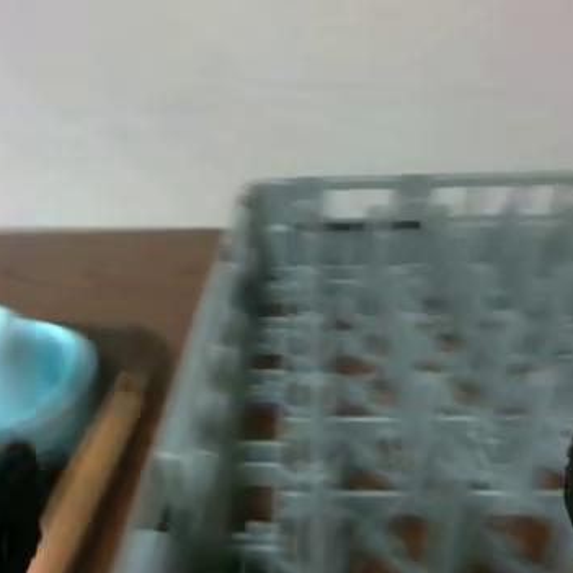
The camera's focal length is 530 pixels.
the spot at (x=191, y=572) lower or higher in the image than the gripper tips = lower
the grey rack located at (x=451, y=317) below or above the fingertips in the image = above
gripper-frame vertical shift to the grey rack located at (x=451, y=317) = down 12.4 cm
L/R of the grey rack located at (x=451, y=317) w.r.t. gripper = right
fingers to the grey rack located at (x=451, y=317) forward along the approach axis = 30.7 cm
